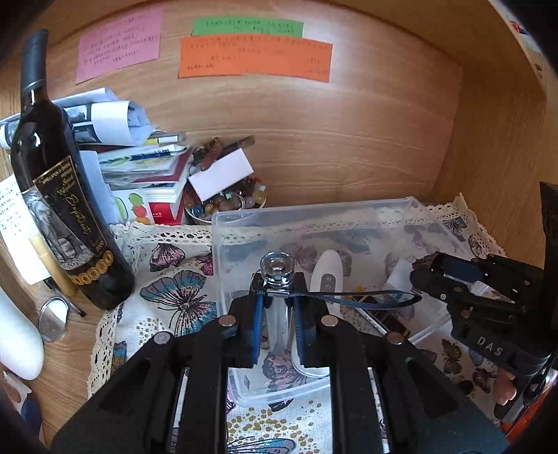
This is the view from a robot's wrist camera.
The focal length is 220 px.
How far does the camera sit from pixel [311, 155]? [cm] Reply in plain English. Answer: 32 centimetres.
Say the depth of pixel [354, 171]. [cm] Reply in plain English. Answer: That's 35 centimetres.
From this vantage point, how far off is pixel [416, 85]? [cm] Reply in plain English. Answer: Its depth is about 26 centimetres.
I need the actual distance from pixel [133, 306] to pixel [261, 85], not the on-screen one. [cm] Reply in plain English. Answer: Close to 30 centimetres.
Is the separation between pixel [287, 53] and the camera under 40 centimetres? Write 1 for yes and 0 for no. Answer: 1
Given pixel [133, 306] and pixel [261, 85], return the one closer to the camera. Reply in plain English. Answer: Pixel [133, 306] is in front.
